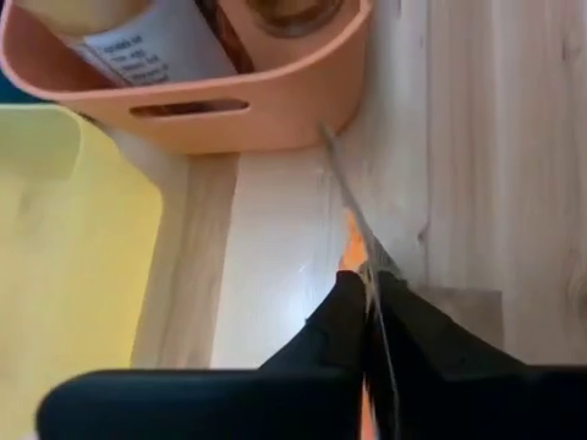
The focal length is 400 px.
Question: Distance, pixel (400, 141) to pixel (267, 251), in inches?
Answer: 3.4 inches

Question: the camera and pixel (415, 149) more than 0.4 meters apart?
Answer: No

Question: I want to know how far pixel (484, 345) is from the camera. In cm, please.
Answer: 6.3 centimeters

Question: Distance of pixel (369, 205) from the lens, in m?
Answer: 0.193 meters

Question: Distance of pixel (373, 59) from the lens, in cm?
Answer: 21.5 centimeters

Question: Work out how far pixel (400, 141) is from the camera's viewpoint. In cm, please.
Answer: 19.8 centimeters

